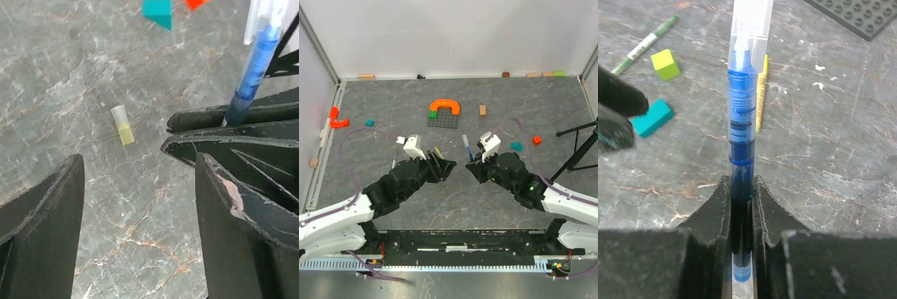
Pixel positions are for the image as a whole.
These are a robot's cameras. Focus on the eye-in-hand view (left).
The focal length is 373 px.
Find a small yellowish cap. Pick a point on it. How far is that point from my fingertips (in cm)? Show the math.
Where the fingertips would meet: pixel (139, 163), depth ≈ 14.9 cm
Small yellowish cap: pixel (121, 125), depth ≈ 36.5 cm
Forward = object depth - fingertip depth = 36.5 - 14.9 = 21.6 cm
Right of the fingertips ≈ -2.0 cm
Down from the fingertips ≈ -1.1 cm
Distance = sqrt(forward^2 + right^2 + down^2) = sqrt(21.6^2 + (-2.0)^2 + (-1.1)^2) = 21.7 cm
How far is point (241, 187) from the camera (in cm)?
10.8
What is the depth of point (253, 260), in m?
0.06
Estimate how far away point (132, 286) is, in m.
0.33
